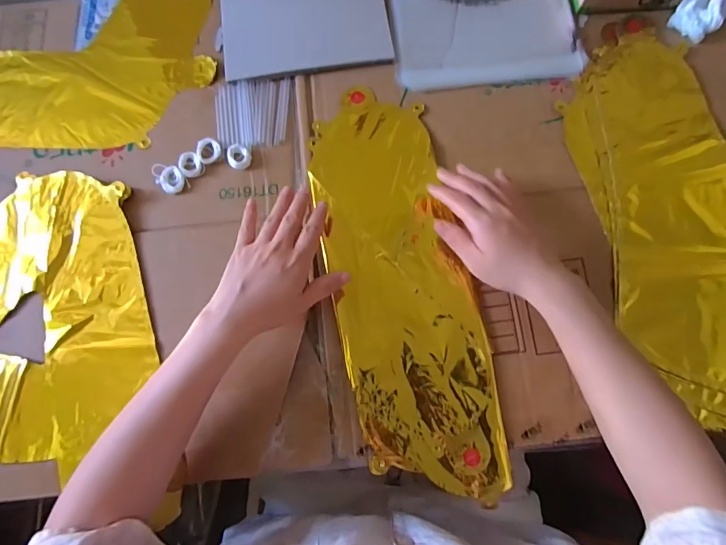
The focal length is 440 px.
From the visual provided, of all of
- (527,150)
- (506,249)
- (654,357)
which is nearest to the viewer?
(506,249)

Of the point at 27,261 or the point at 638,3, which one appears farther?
the point at 638,3

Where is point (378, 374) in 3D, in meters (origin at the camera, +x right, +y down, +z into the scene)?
(0.015, 0.099, 0.431)

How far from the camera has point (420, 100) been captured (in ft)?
1.655

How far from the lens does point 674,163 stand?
472mm

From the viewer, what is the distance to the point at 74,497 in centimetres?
33.6

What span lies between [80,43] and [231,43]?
0.618 ft

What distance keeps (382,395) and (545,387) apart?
0.157 m

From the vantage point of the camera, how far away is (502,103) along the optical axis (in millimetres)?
505

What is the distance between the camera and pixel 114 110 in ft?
1.696

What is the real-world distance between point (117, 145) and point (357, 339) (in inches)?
13.77

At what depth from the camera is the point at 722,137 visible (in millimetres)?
477

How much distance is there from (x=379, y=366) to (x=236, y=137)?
294 millimetres

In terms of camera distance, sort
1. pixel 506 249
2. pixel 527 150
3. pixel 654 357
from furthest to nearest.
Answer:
pixel 527 150
pixel 654 357
pixel 506 249

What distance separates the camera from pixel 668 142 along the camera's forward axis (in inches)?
18.84

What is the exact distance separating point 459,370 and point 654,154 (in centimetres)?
31.3

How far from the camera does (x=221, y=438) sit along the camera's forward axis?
426mm

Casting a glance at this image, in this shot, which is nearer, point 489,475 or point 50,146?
point 489,475

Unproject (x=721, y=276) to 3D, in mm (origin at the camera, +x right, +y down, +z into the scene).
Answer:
(360, 4, 446)

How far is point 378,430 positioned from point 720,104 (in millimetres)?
525

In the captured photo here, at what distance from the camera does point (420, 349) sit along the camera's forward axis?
0.430 meters

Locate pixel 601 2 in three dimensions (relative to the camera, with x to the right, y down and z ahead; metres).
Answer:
(0.274, -0.310, 0.510)
